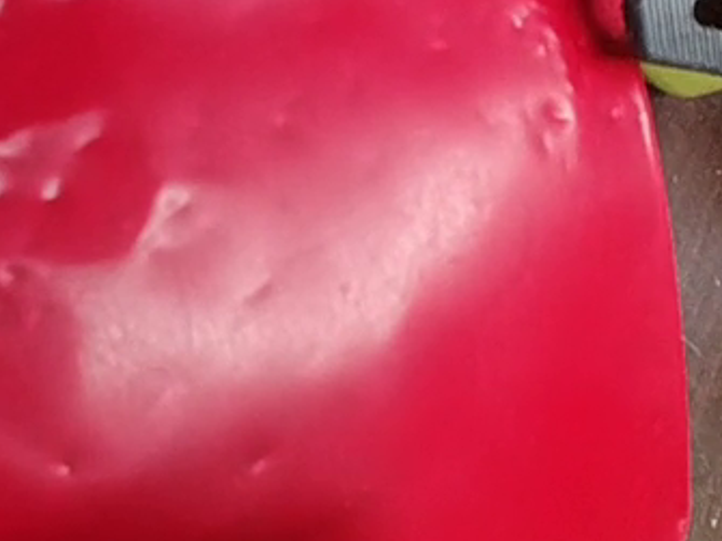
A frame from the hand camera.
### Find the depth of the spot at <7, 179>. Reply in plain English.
It's about 8.5 cm away.

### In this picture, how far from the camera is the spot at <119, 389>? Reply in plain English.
About 9.4 cm.

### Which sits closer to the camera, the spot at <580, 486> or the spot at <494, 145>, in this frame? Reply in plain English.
The spot at <494, 145> is closer.

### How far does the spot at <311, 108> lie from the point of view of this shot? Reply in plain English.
10.9 cm or so.

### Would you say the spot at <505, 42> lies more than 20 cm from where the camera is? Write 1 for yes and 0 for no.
0

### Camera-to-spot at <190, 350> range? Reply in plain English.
Looks like 10.0 cm.

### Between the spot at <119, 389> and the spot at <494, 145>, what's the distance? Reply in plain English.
Looks like 7.9 cm.

